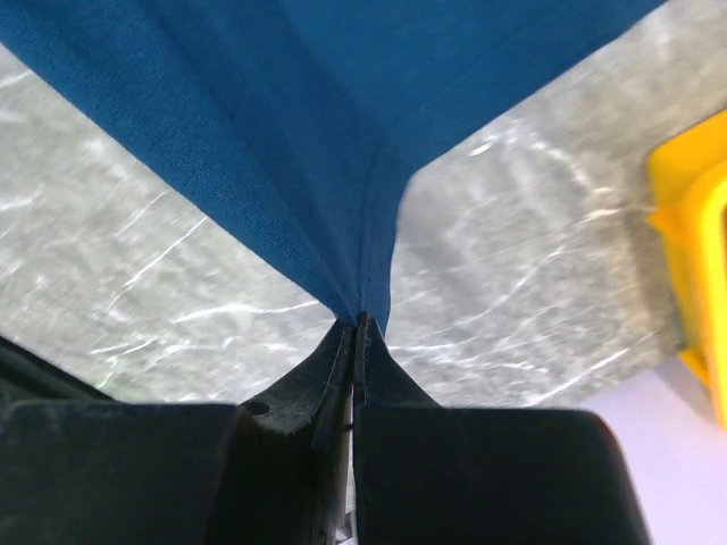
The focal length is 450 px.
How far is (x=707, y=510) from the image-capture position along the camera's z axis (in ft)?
1.04

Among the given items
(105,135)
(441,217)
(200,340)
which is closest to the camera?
(105,135)

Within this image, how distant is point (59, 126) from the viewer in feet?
0.64

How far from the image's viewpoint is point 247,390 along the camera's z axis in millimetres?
310

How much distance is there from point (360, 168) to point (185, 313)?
0.14 m

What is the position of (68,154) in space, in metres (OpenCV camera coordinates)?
(-0.139, -0.053, 0.202)

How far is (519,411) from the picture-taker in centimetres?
3.4

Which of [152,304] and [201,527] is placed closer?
[201,527]

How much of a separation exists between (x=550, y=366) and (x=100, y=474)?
1.167 ft

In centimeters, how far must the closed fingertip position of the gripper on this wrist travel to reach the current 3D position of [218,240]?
12.3

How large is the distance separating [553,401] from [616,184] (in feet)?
0.65

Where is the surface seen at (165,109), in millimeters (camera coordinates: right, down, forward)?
(-88, -68, 187)

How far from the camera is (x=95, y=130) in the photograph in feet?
0.65

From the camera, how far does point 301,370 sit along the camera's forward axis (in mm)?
97

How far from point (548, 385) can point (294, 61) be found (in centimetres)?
30.4

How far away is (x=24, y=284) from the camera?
23.7cm

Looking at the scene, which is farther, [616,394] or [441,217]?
[616,394]

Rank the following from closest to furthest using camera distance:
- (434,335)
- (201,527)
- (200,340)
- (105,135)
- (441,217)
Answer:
(201,527) < (105,135) < (441,217) < (200,340) < (434,335)

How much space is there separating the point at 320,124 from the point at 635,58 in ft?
0.51

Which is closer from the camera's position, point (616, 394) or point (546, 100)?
point (546, 100)

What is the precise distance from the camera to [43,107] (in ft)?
0.62

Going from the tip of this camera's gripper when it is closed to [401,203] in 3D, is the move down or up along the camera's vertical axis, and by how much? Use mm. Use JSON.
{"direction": "up", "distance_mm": 54}

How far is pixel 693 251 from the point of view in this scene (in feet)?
0.71

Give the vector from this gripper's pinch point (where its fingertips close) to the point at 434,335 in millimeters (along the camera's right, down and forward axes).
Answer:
(48, 26, 156)

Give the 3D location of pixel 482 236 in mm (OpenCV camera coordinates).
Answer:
(65, -20, 263)

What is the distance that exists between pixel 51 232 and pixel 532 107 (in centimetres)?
24.9

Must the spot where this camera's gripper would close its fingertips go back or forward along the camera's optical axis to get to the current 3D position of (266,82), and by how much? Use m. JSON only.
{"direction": "forward", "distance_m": 0.044}
